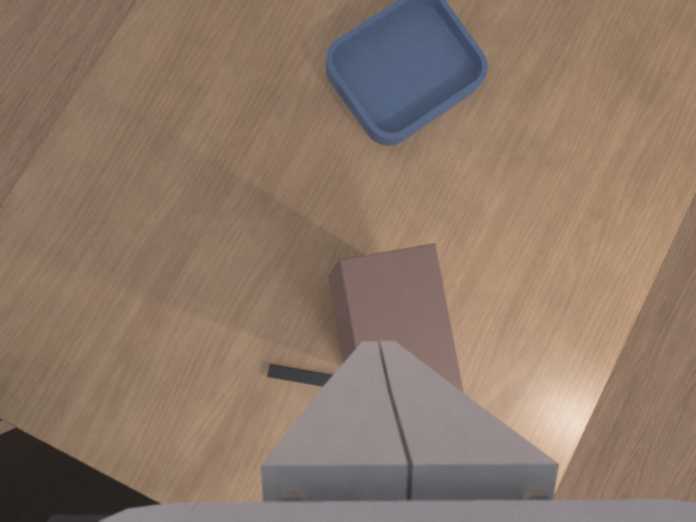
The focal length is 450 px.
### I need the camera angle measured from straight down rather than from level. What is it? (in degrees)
6

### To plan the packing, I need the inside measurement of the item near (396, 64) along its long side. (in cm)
16.1

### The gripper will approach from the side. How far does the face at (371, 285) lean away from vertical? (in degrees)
90

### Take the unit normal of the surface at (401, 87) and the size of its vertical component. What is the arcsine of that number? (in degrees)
90

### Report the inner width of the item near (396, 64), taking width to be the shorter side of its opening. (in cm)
13.1

